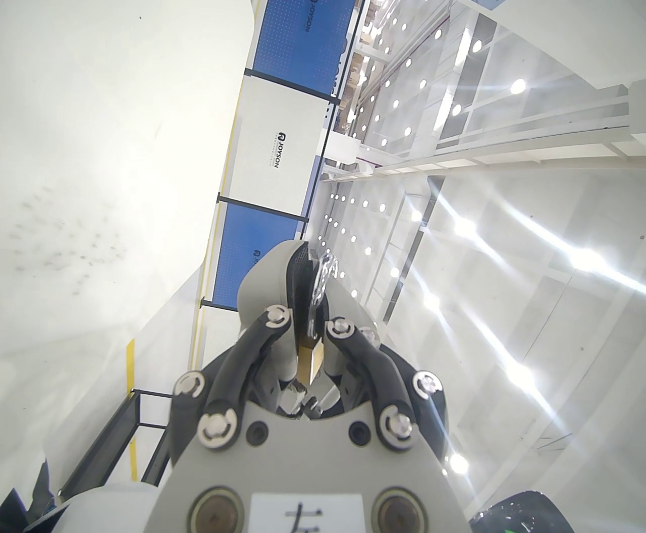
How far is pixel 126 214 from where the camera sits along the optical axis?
25.5 centimetres

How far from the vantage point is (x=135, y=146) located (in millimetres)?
240

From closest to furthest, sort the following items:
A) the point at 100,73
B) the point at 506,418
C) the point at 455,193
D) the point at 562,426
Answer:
the point at 100,73 < the point at 562,426 < the point at 506,418 < the point at 455,193

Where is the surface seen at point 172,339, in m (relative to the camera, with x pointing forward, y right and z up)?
(2.743, -1.645, -0.842)

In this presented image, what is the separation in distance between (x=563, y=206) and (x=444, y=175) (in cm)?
411.5

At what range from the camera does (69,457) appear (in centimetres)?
121.6

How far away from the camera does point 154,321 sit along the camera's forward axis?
2128mm

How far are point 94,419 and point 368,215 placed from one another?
11.150m

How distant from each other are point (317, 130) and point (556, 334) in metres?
7.936

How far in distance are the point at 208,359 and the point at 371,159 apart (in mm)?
9802

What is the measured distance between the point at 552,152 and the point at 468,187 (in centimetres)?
283.2

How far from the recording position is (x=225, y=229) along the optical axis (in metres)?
3.263

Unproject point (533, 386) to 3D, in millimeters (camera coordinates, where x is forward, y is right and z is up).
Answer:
(6093, 5909, -3230)

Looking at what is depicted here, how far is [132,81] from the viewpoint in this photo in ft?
0.678

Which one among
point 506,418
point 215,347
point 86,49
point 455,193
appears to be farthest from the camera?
point 455,193

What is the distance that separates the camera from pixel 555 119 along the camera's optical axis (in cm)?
555.3

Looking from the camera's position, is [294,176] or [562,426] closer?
[294,176]

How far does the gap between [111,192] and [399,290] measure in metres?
10.069

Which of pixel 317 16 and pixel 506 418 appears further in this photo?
pixel 506 418

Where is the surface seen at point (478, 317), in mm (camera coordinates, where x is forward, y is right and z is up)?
(7443, 5187, -1593)

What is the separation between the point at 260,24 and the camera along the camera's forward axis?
243.7cm

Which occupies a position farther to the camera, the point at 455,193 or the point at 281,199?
the point at 455,193

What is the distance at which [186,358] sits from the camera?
3.548 metres
